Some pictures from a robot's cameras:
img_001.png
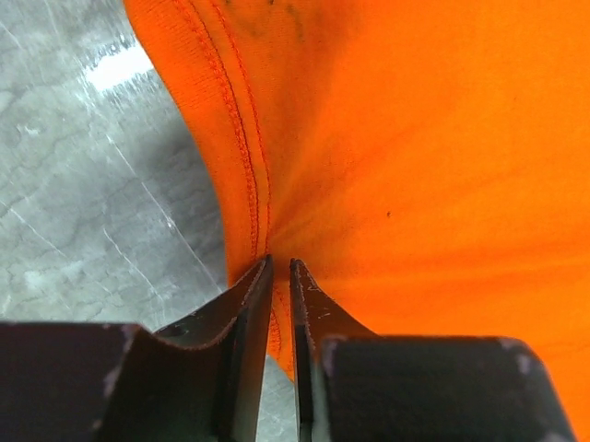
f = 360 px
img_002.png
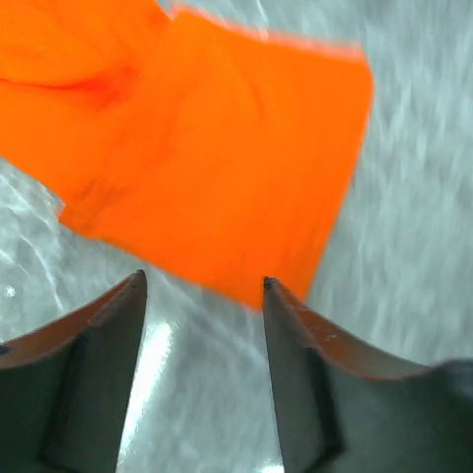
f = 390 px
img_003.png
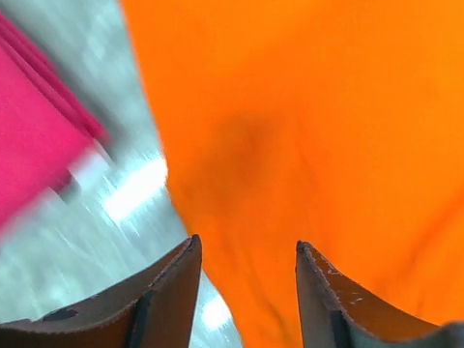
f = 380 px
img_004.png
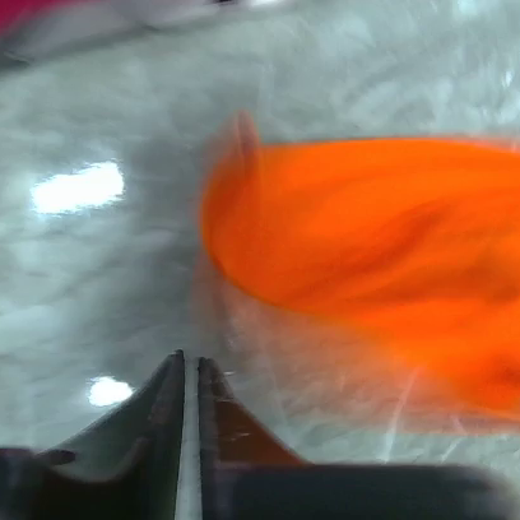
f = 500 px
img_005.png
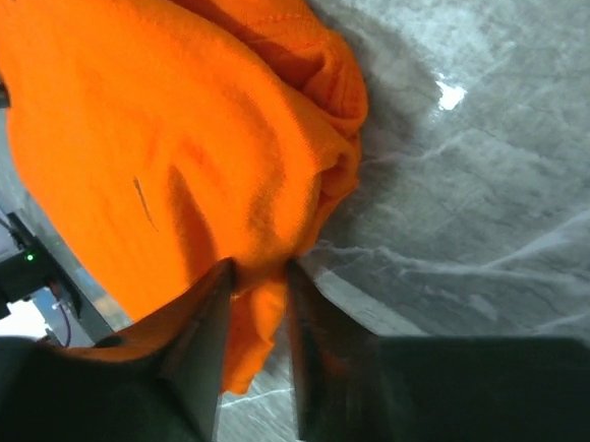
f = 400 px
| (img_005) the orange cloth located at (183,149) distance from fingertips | 5 cm |
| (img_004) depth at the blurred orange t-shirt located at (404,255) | 18 cm |
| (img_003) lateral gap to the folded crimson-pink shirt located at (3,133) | 12 cm left |
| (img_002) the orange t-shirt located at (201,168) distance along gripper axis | 16 cm |
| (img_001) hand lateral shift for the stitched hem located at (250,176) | 1 cm left |
